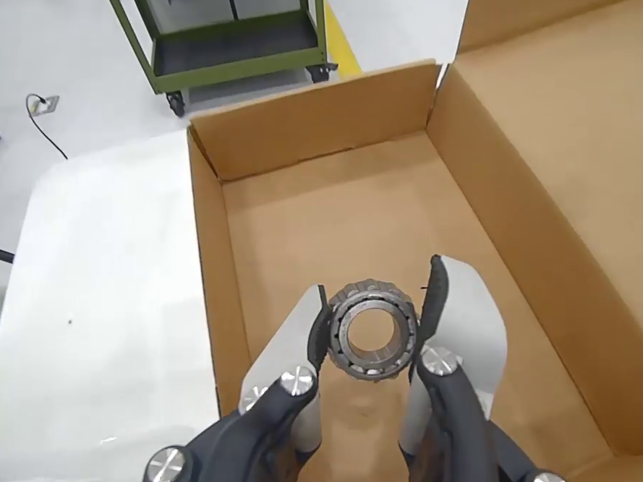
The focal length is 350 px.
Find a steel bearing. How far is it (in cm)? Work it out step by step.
Location: (368, 369)
Edge pixels: (372, 381), (375, 279)
Size in pixels = √((375 − 372)² + (381 − 279)²) = 102 px
Physical size ≈ 3.5 cm
Distance from the camera = focal length × physical size / size in pixels = 350 × 3.5 / 102 = 12.0 cm
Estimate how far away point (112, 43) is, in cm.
153.6
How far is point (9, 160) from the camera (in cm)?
119.8
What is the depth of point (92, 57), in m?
1.49
